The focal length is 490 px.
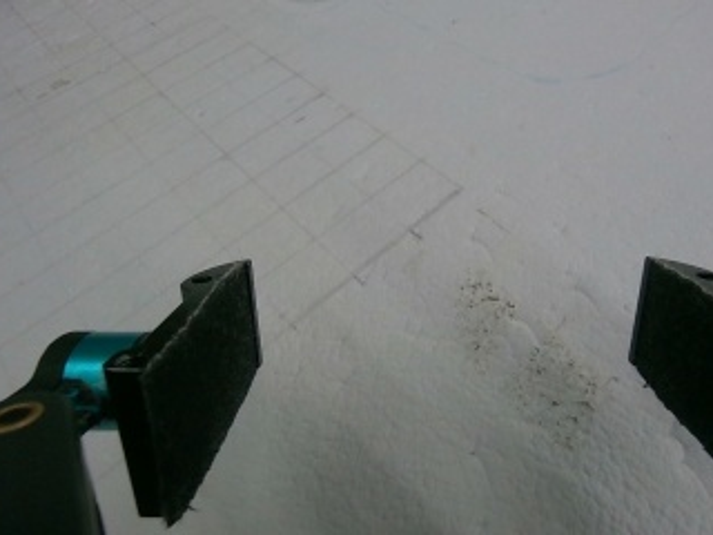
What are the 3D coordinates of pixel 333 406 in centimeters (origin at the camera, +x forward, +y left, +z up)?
(12.8, 0.6, -3.6)

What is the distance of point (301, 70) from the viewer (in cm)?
21.4

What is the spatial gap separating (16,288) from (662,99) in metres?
0.236

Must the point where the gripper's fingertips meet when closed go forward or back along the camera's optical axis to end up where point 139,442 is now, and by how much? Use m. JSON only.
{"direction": "back", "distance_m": 0.046}

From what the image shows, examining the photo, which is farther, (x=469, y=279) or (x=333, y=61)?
(x=333, y=61)

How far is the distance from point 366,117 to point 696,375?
14.7 centimetres

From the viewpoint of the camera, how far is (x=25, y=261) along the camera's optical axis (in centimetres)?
17.6

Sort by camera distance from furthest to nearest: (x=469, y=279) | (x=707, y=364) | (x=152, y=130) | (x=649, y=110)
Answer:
(x=152, y=130) → (x=649, y=110) → (x=469, y=279) → (x=707, y=364)

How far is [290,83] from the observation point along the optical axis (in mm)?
209

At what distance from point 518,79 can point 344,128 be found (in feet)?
0.236

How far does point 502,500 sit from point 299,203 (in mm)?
111

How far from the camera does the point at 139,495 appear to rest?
6.8 centimetres

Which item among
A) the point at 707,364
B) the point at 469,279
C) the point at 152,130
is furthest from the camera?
the point at 152,130

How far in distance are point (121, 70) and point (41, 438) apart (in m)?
0.225

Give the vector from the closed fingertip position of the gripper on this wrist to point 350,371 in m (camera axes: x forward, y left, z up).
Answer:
(0.021, 0.019, -0.022)

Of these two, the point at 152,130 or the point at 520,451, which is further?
the point at 152,130

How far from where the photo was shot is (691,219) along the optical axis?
14.0 cm

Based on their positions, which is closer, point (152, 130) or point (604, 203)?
point (604, 203)

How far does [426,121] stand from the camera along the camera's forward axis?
182mm

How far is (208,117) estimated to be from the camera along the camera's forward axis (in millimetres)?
205

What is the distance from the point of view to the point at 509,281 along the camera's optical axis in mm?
139

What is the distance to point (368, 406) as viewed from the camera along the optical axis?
12.6 centimetres

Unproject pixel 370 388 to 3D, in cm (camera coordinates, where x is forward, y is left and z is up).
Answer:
(12.8, -0.4, -3.2)

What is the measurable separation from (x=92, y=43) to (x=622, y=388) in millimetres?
282

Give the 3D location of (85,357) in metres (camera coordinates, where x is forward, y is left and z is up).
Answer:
(0.075, 0.040, -0.013)

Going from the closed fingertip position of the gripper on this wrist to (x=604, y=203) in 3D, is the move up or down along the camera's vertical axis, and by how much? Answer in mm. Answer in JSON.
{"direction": "up", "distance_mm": 27}

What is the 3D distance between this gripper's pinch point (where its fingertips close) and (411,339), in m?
0.027
